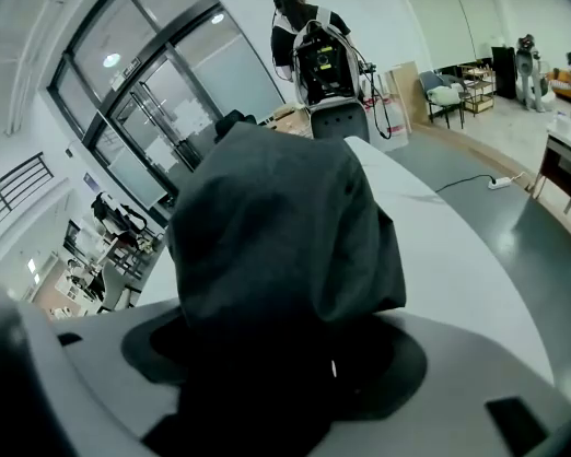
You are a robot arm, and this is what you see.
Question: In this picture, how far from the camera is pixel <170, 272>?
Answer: Around 37 cm

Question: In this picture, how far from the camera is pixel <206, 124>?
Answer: Around 209 cm

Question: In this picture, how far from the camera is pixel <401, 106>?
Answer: Around 128 cm

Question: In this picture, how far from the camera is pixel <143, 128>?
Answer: Around 191 cm

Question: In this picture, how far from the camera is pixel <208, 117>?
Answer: Around 203 cm

